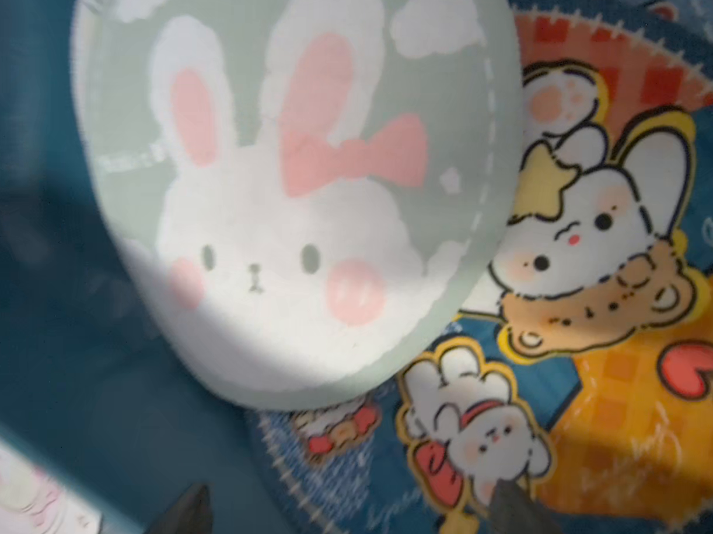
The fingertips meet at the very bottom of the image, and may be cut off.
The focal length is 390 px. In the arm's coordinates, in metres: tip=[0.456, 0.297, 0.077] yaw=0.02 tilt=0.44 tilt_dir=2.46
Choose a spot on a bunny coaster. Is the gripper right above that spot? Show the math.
Bunny coaster: pixel (283, 187)
Going straight down, the gripper lands at: (394, 415)
Offset right in the picture ≈ -0.036 m
Offset up in the picture ≈ 0.074 m
Picture right, in the arm's axes = (cos(yaw), sin(yaw)) = (cos(0.02), sin(0.02)) = (1.000, 0.020)
Picture up, in the arm's axes = (-sin(yaw), cos(yaw)) = (-0.020, 1.000)
Move = offset right · picture right + offset up · picture up = -0.036 · (1.000, 0.020) + 0.074 · (-0.020, 1.000) = (-0.037, 0.073) m
Target = tip + move = (0.456, 0.297) + (-0.037, 0.073) = (0.419, 0.370) m
Length of the move = √((-0.037)² + 0.073²) = 0.082 m
Lined up (within 0.02 m)? 0.082 ≥ 0.02, so no
